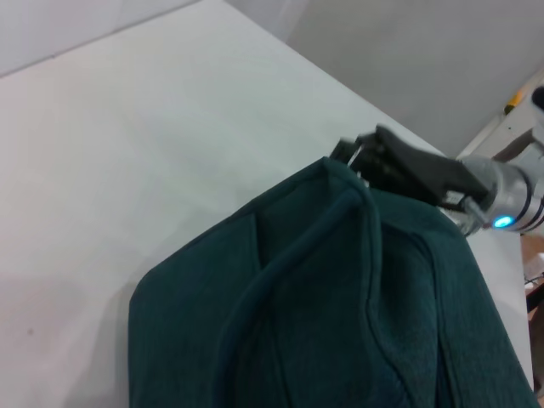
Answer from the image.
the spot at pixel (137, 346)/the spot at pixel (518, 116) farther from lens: spot at pixel (518, 116)
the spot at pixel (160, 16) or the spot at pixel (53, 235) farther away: spot at pixel (160, 16)
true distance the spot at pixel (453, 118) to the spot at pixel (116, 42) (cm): 130.6
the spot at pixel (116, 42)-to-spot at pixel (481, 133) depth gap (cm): 110.5
